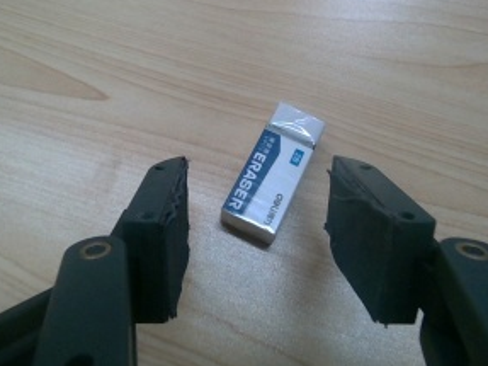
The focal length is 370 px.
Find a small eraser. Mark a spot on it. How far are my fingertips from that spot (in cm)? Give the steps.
Where the fingertips would meet: at (256, 186), depth ≈ 11.2 cm
Small eraser: at (261, 194), depth ≈ 10.9 cm
Forward = object depth − fingertip depth = 10.9 − 11.2 = -0.3 cm
Right of the fingertips ≈ 0.1 cm
Down from the fingertips ≈ 0.2 cm
Distance = √(forward² + right² + down²) = √((-0.3)² + 0.1² + 0.2²) = 0.4 cm
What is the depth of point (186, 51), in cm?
14.6
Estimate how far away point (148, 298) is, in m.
0.07
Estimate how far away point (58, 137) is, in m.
0.13
